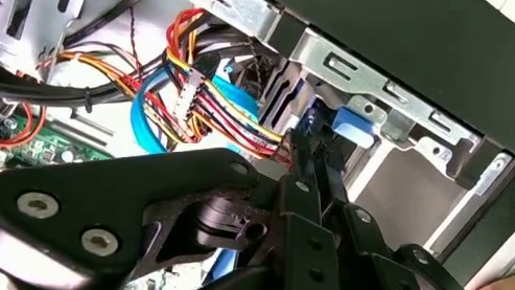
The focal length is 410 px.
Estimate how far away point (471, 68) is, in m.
0.144
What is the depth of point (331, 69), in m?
0.144
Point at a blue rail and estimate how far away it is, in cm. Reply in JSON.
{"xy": [355, 124], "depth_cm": 16.1}
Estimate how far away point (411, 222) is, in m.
0.229
